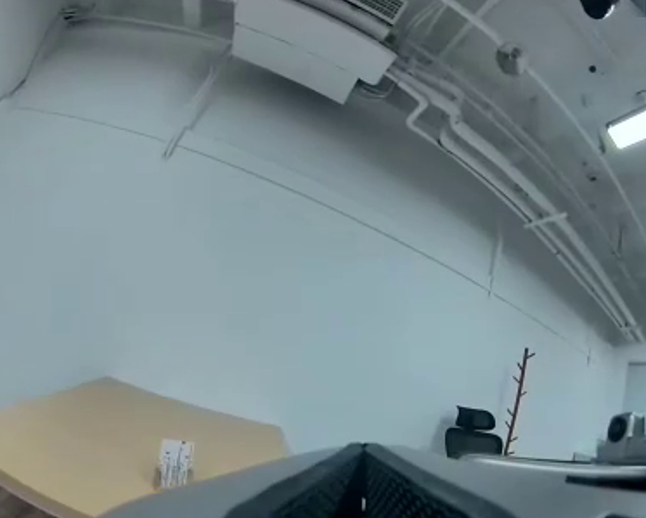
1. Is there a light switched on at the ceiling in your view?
Yes, there is.
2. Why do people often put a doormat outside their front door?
So that people can wipe dirt and water off their shoes before going inside.
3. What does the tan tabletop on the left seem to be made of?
Wood or wood laminate
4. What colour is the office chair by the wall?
Black
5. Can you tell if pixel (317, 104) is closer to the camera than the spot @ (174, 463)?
No
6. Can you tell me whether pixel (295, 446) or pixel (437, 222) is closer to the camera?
Pixel (295, 446)
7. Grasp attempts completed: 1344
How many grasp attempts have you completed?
1344 grasp attempts
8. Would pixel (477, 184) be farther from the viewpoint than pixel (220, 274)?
Yes
